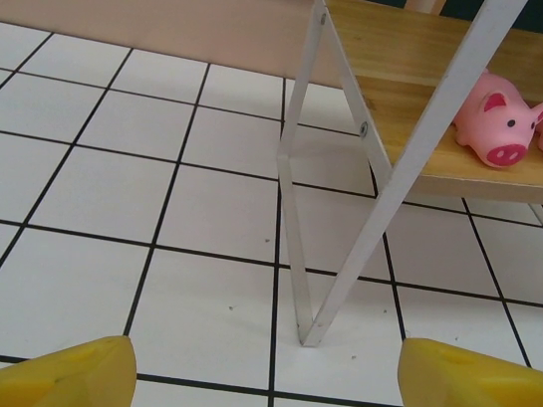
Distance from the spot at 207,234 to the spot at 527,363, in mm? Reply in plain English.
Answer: A string stretched from the spot at 527,363 to the spot at 207,234 would measure 269 millimeters.
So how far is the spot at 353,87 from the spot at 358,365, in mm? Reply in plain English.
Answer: The spot at 358,365 lies at a distance from the spot at 353,87 of about 187 millimeters.
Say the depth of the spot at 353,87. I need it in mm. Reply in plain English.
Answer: From the lens, the spot at 353,87 is about 221 millimeters away.
